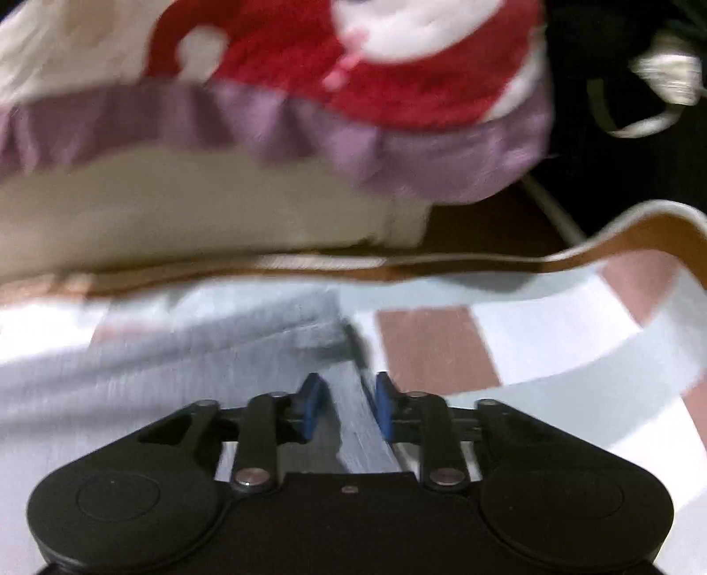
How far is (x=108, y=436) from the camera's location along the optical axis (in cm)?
12.4

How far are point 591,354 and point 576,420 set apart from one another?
0.174ft

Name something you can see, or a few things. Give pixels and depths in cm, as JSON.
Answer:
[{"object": "purple frill", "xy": [309, 128], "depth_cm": 15.2}, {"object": "garment", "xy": [177, 367], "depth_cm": 15.1}]

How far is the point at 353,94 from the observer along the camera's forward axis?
13.1 centimetres

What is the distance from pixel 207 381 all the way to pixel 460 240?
0.216 m

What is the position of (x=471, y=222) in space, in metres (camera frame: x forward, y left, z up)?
(0.269, -0.108, 0.074)

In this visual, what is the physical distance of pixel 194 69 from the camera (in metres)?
0.130

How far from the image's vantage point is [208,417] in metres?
0.082

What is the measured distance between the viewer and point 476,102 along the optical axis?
0.390ft

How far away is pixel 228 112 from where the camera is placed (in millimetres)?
148

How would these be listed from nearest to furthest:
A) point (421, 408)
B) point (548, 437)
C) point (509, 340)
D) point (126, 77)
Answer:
point (548, 437) < point (421, 408) < point (126, 77) < point (509, 340)

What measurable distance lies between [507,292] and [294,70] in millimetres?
202

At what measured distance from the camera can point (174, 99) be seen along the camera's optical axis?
0.446 ft

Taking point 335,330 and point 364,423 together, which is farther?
point 335,330

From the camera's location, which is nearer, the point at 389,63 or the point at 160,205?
the point at 389,63

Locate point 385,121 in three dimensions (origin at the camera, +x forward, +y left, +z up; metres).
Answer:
(0.135, -0.017, 0.086)

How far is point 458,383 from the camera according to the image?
0.173 meters

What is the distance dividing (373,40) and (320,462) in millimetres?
187
